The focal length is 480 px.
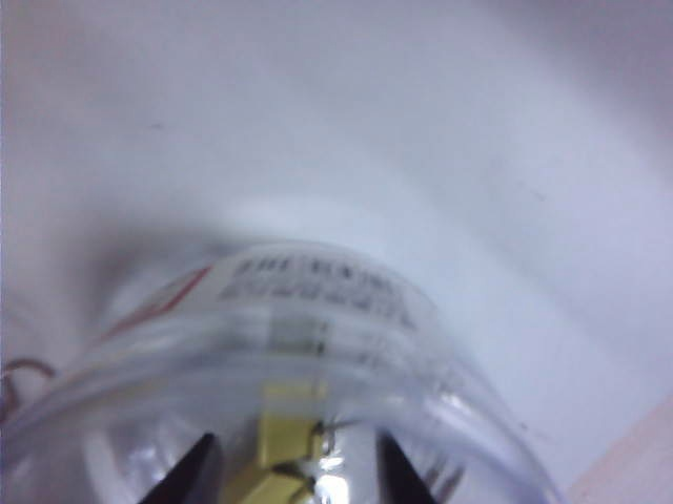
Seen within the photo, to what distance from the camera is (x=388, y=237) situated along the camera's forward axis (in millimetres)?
115

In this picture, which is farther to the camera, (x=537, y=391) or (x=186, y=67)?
(x=537, y=391)

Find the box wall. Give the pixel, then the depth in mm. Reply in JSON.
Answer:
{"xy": [442, 369], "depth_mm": 123}

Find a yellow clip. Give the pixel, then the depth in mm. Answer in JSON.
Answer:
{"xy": [290, 441], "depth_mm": 124}

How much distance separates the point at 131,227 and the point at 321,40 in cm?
6.1

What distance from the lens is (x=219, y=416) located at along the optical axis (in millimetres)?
122

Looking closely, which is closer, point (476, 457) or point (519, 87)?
point (519, 87)

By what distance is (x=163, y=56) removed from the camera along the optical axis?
10.4cm

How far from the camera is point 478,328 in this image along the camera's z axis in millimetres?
121

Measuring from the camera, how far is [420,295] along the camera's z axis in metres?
0.12

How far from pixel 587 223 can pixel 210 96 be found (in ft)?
0.30

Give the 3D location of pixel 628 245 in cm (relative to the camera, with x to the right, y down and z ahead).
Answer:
(6.9, -0.2, 11.7)

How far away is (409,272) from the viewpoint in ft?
0.38

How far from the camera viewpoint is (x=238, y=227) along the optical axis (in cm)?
11.4

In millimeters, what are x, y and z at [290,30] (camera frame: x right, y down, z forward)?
(-12, -48, 104)

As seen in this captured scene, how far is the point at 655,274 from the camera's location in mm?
119

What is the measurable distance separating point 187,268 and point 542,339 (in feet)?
0.30
